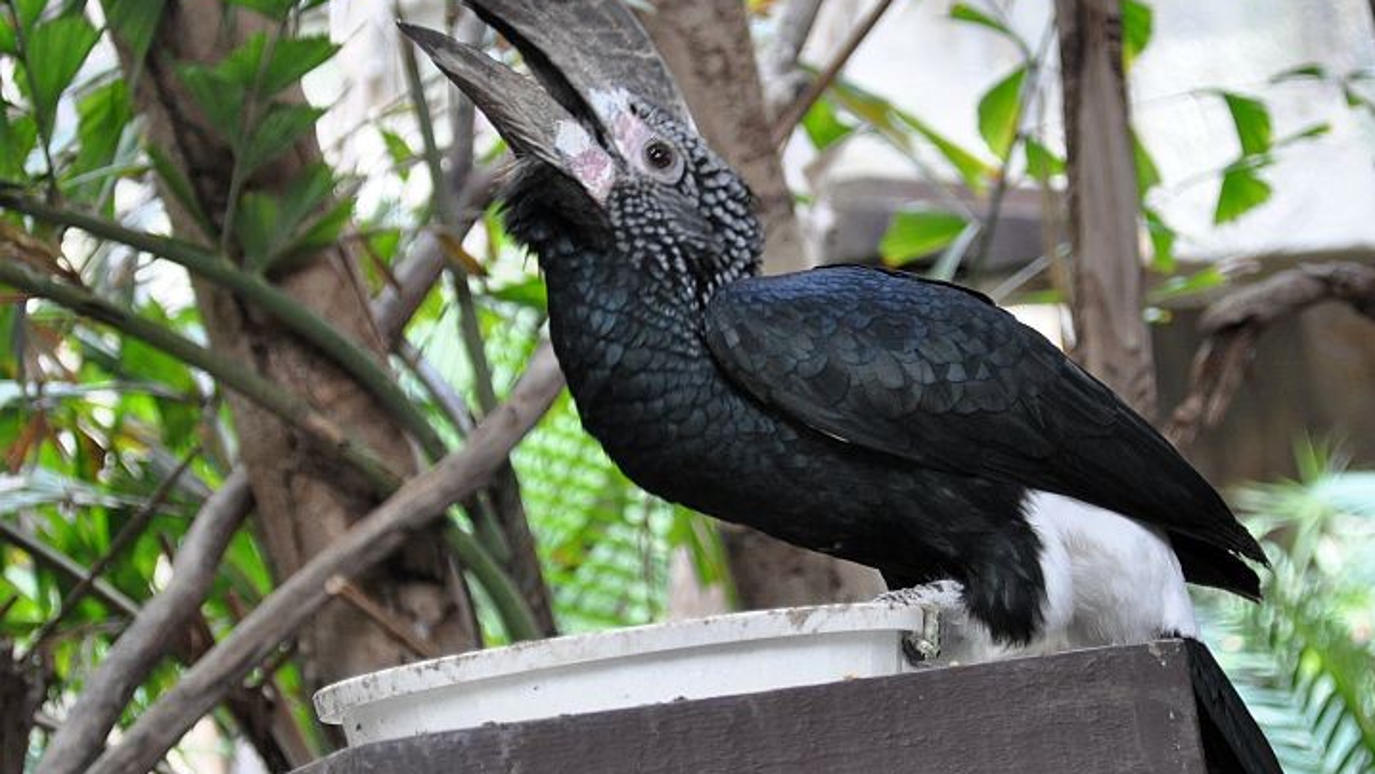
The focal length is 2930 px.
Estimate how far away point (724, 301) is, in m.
1.753
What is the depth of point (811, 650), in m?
1.491
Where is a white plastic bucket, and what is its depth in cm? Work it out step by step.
Position in the image: (625, 667)
Edges: (320, 713), (918, 627)
Apparent size = sqrt((918 - 320)^2 + (713 - 627)^2) = 604 px
Real size: about 30.0 cm
Depth = focal length * real size / apparent size = 2930 * 30.0 / 604 = 145.5 cm
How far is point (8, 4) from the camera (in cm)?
193.9
